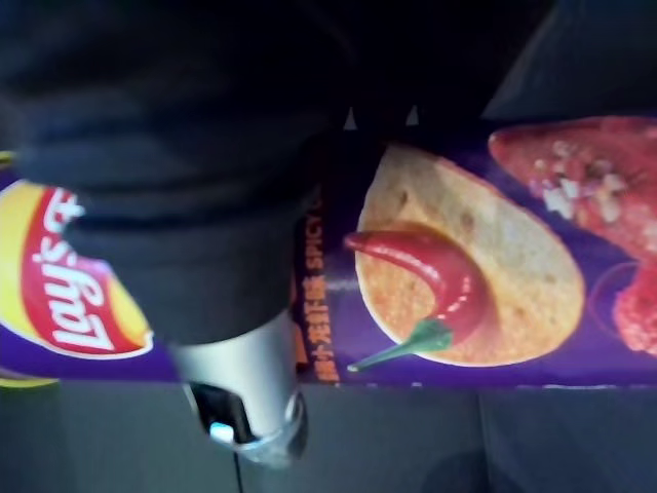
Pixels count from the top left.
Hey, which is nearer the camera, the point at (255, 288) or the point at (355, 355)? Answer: point at (255, 288)
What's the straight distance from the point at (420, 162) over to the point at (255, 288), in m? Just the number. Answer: 0.048
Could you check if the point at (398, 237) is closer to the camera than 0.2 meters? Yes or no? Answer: yes
